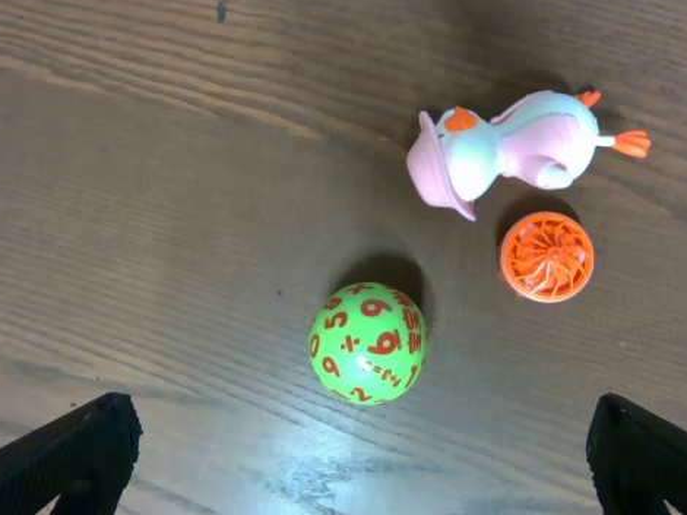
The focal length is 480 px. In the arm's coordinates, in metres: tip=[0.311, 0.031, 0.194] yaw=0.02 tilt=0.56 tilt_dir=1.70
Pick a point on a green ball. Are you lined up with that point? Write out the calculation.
Green ball: at (369, 340)
Spot straight below the gripper: (370, 348)
Error right in the image ≈ -0.001 m
Error up in the image ≈ 0.004 m
Image right, in the arm's axes = (cos(yaw), sin(yaw)) = (cos(0.02), sin(0.02)) = (1.000, 0.020)
Image up, in the arm's axes = (-sin(yaw), cos(yaw)) = (-0.020, 1.000)
Move = error right × image right + error up × image up = -0.001 × (1.000, 0.020) + 0.004 × (-0.020, 1.000) = (-0.001, 0.004) m
New position = tip + move = (0.311, 0.031) + (-0.001, 0.004) = (0.310, 0.035) m
Length of the move = √((-0.001)² + 0.004²) = 0.004 m
Lined up (within 0.02 m)? 0.004 < 0.02, so yes
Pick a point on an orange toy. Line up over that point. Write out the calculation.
Orange toy: at (547, 249)
Spot straight below the gripper: (370, 348)
Error right in the image ≈ 0.099 m
Error up in the image ≈ 0.053 m
Image right, in the arm's axes = (cos(yaw), sin(yaw)) = (cos(0.02), sin(0.02)) = (1.000, 0.020)
Image up, in the arm's axes = (-sin(yaw), cos(yaw)) = (-0.020, 1.000)
Move = error right × image right + error up × image up = 0.099 × (1.000, 0.020) + 0.053 × (-0.020, 1.000) = (0.098, 0.055) m
New position = tip + move = (0.311, 0.031) + (0.098, 0.055) = (0.409, 0.086) m
Length of the move = √(0.098² + 0.055²) = 0.112 m
Lined up to begin with (within 0.02 m)? 0.112 ≥ 0.02, so no
